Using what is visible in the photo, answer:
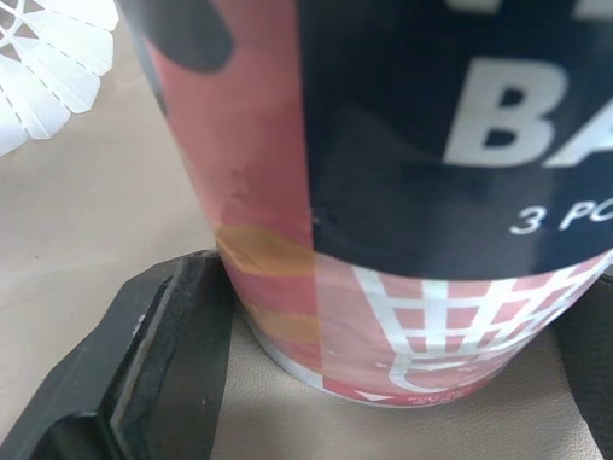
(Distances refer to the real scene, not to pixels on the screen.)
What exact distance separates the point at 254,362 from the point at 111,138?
0.233ft

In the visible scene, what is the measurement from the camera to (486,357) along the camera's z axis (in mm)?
67

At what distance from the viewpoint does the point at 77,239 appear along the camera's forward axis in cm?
10.9

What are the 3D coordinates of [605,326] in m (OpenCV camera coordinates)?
(0.046, 0.015, 0.070)

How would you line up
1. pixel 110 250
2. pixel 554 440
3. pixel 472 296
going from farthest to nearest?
pixel 110 250
pixel 554 440
pixel 472 296

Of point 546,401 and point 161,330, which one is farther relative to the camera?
point 546,401

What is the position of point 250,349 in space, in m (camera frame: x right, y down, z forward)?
(-0.010, 0.022, 0.090)

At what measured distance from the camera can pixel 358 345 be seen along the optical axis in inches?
2.52

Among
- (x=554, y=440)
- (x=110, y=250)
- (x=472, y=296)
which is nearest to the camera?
(x=472, y=296)

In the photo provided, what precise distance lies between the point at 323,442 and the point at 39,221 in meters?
0.080

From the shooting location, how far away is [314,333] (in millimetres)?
66

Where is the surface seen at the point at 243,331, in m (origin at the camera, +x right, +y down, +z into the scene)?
(-0.012, 0.019, 0.090)

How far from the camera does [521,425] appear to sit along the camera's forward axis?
0.084 metres

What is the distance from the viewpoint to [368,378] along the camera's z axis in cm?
7.1

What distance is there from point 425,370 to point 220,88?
0.155ft

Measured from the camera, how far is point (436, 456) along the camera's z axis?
0.083m

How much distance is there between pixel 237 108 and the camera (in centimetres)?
4.6

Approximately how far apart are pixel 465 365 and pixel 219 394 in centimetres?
3.9

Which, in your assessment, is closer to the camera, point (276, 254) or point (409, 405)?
point (276, 254)

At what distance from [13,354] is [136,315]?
0.048 metres

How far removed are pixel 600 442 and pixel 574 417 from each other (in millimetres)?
12

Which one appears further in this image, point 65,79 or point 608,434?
point 65,79

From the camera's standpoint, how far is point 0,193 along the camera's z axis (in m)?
0.118
